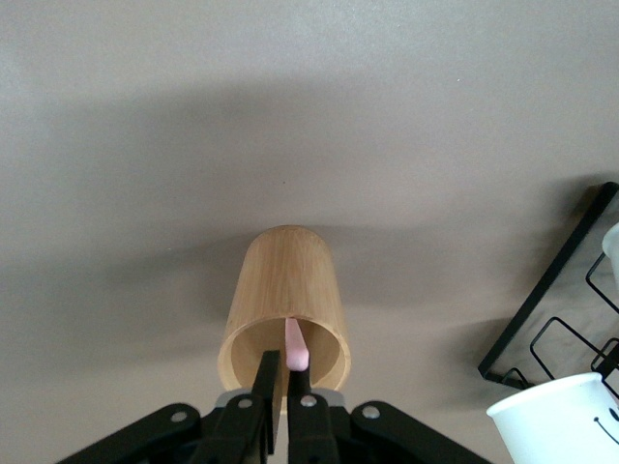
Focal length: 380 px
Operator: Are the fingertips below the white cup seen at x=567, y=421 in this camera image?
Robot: No
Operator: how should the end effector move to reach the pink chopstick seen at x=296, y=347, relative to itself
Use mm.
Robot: Right by 4 mm, up by 11 mm, back by 3 mm
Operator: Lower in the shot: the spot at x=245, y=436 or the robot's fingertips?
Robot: The spot at x=245, y=436
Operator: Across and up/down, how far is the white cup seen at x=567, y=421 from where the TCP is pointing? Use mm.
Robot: Right by 198 mm, down by 90 mm
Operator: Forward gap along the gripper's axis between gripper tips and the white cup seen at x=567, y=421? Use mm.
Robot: 95 mm
